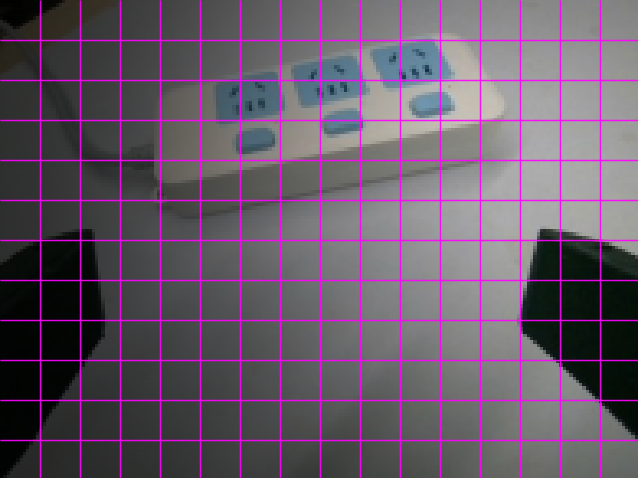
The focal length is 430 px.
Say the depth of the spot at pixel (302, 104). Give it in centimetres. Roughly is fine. ~22 centimetres
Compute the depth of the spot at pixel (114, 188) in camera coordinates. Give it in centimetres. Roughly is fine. ~23 centimetres
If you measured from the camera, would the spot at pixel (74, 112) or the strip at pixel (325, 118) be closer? The strip at pixel (325, 118)
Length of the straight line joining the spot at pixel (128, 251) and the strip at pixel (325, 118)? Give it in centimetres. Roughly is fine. ~12 centimetres
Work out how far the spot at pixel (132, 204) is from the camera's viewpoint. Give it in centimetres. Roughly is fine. ~23 centimetres
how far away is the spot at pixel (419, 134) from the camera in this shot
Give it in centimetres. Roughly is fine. ~20 centimetres
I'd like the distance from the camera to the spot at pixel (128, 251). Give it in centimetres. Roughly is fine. ~21 centimetres
